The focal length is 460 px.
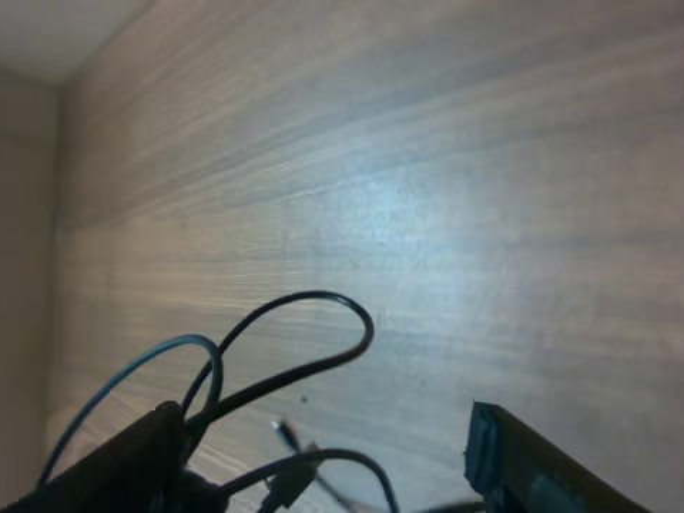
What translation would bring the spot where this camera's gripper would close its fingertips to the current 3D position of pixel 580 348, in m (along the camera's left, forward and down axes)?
(-0.124, 0.142, 0.012)

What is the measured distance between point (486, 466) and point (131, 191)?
606 mm

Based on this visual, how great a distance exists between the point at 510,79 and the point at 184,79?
1.271 feet

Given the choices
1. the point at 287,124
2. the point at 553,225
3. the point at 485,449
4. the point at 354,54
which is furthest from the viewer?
the point at 287,124

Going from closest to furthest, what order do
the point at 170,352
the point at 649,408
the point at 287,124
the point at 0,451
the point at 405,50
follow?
the point at 649,408
the point at 405,50
the point at 287,124
the point at 170,352
the point at 0,451

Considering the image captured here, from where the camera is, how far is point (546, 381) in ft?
0.810

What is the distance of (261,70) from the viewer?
1.391ft

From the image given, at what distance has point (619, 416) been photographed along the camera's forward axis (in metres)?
0.224

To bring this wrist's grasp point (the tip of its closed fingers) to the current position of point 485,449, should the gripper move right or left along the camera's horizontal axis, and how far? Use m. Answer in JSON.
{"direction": "right", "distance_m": 0.030}

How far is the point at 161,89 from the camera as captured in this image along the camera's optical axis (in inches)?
21.77

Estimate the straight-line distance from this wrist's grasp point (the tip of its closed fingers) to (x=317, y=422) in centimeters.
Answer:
27.9

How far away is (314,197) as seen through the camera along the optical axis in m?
0.370

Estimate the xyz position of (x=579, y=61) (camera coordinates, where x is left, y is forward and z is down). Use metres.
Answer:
(-0.124, 0.242, -0.102)

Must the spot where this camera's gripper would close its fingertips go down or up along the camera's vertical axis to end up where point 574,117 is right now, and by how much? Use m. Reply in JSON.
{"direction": "up", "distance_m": 0.108}

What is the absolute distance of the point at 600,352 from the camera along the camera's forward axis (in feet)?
0.754

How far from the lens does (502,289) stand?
0.869ft

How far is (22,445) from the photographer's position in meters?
0.774

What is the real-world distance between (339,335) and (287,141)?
0.171m

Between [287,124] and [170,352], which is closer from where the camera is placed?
[287,124]

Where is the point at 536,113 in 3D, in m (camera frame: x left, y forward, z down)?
(-0.107, 0.256, -0.079)

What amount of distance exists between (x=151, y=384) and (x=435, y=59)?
0.463 m

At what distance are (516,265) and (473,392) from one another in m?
0.079

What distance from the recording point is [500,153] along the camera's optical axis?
26.9 centimetres

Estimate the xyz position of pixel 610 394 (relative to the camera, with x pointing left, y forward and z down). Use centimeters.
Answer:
(-13.1, 22.6, 6.7)

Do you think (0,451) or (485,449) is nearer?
(485,449)

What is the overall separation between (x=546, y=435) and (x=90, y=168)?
0.711m

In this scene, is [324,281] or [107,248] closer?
[324,281]
